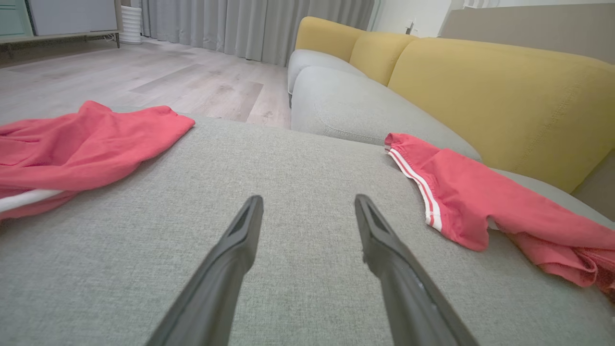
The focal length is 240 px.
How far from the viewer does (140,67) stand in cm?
184.0

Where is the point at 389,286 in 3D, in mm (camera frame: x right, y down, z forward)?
(26, 32, 73)

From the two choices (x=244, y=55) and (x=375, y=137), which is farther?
(x=244, y=55)

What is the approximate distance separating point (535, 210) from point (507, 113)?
25.27 inches

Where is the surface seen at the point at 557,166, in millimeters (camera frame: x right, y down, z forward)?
(732, -51, 657)

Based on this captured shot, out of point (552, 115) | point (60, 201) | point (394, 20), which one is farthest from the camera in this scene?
point (394, 20)

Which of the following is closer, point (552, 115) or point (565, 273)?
point (565, 273)

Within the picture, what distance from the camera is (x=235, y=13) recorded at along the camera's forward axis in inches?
119.99

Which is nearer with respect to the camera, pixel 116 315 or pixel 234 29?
pixel 116 315

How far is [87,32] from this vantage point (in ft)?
5.938

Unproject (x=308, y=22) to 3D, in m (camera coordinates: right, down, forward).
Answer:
(0.003, -1.666, 2.390)

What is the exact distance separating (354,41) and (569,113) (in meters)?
2.323

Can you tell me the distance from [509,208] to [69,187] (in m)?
0.403

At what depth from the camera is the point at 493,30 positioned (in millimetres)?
1167

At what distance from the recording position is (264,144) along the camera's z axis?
341 mm

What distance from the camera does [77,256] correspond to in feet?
0.498

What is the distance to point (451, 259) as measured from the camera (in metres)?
0.223

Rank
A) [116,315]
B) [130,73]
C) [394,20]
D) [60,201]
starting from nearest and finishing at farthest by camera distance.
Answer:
[116,315] < [60,201] < [130,73] < [394,20]

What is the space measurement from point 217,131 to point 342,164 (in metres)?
0.191

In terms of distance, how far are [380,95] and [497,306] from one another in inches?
37.73

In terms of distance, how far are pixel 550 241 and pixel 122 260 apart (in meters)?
0.389

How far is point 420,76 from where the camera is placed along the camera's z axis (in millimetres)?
1224

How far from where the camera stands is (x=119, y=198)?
0.654ft
